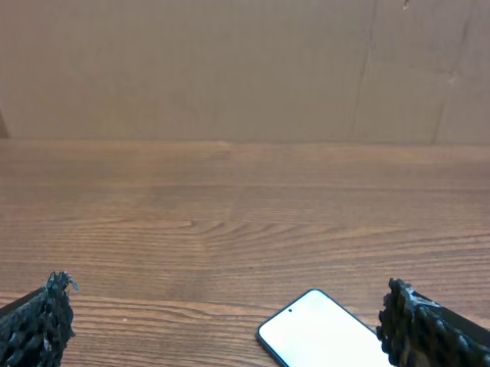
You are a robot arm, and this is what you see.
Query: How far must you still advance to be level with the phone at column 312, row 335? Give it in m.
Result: 0.112 metres.
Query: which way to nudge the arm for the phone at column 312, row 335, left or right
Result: Right.
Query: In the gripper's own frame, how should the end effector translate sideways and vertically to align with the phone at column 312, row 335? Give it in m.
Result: 0.066 metres right, then 0.151 metres down.
